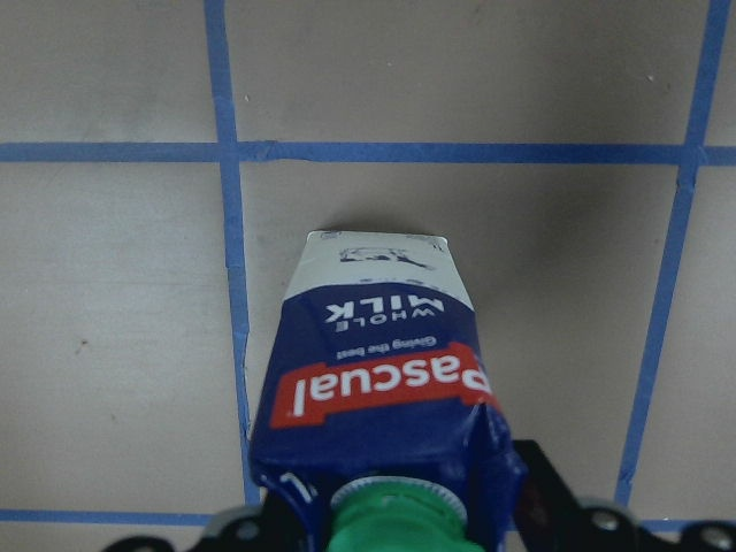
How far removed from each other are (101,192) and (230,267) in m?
0.077

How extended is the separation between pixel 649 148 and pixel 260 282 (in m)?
0.217

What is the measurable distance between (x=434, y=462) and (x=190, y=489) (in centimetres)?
28.0

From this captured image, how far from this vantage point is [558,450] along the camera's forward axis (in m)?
0.333

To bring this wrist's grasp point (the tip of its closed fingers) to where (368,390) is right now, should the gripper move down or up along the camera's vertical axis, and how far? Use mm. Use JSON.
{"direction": "up", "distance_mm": 31}

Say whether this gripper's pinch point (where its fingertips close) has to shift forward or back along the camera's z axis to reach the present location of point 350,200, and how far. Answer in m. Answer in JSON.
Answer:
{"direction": "forward", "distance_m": 0.122}

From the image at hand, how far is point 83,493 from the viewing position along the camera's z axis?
1.137 ft

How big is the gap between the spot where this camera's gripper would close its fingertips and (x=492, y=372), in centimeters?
16.6

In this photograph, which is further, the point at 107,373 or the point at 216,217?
the point at 107,373

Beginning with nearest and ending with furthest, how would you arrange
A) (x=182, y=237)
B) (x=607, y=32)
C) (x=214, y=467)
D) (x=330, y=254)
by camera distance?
(x=330, y=254) → (x=607, y=32) → (x=182, y=237) → (x=214, y=467)

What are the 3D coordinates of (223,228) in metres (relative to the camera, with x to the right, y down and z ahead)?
(-0.082, -0.024, 0.287)

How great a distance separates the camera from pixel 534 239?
288mm

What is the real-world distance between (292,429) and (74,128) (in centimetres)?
22.6

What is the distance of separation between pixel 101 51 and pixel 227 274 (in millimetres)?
126

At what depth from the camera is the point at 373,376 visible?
0.440 feet

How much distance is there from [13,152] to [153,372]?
0.140 meters

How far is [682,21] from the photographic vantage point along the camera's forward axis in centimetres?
25.1

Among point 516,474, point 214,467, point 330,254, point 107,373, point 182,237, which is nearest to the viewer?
point 516,474

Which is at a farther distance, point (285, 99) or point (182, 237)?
point (182, 237)

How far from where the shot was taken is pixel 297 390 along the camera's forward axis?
135mm

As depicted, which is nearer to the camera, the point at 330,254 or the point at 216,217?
the point at 330,254

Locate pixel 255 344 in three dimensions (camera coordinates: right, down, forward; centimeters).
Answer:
(-6.9, 4.2, 31.0)

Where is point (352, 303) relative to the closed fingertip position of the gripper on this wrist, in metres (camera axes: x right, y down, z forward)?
(-0.018, -0.050, 0.009)

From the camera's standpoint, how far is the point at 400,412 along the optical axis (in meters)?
0.125

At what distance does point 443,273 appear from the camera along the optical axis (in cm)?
21.1

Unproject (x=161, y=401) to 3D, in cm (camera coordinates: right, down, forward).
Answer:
(-13.0, 7.9, 32.3)

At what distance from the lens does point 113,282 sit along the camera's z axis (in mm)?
297
